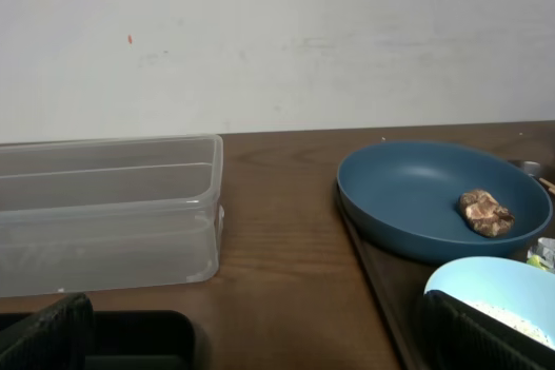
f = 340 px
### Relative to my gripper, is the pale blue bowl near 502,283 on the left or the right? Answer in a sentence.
From the hand's current position, the pale blue bowl near 502,283 is to the right.

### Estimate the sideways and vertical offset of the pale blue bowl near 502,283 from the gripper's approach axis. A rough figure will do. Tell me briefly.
You'd move 19 centimeters right and 10 centimeters down.

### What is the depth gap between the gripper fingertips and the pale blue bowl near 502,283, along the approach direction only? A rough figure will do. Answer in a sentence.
Depth-wise, along the approach, the pale blue bowl near 502,283 lies in front of the fingers by 13 centimeters.

